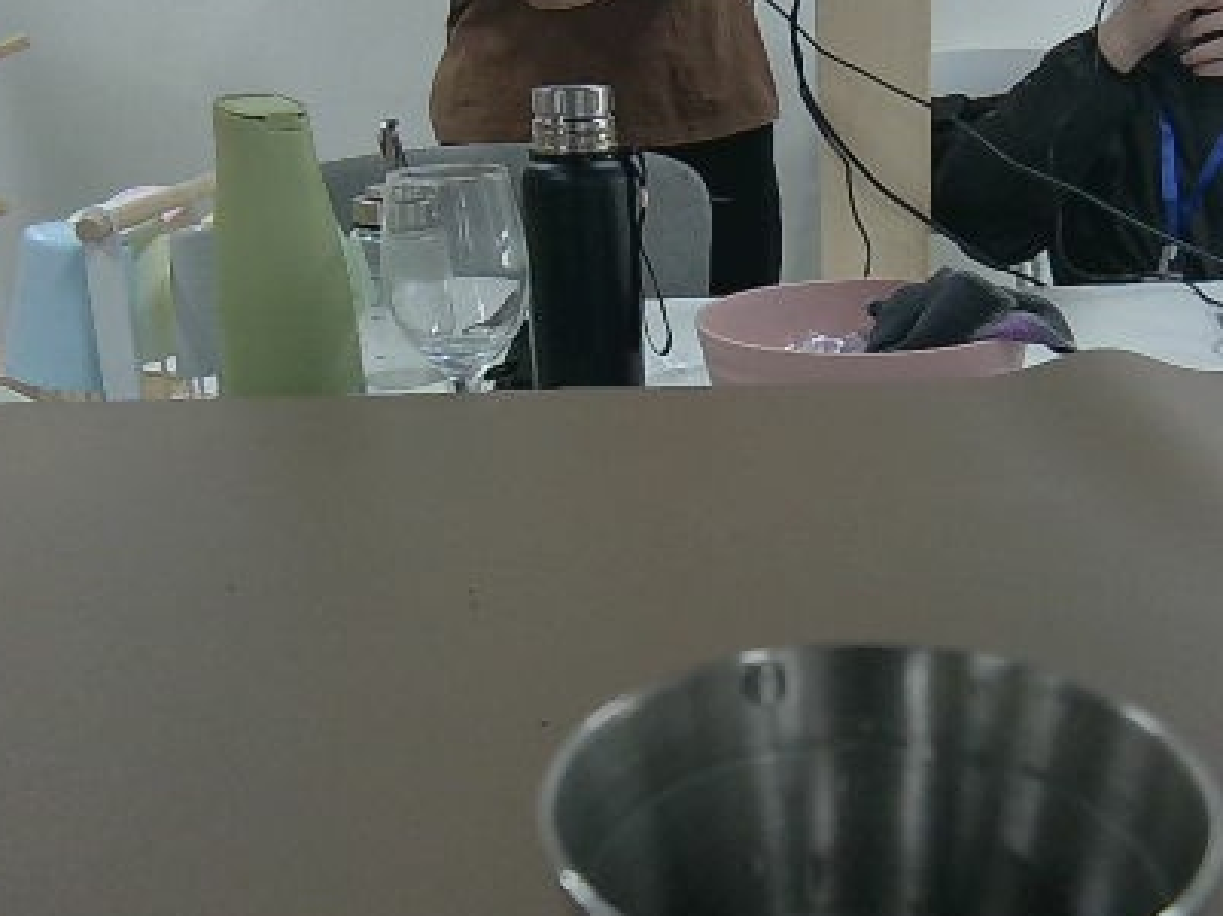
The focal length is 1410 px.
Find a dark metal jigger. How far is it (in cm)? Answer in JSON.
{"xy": [889, 884], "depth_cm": 22.5}
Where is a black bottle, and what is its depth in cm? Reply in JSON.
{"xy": [576, 190], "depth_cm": 84.3}
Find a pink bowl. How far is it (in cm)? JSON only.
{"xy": [801, 311], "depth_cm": 90.4}
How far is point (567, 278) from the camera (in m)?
0.856
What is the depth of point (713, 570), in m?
0.455
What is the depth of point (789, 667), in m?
0.235
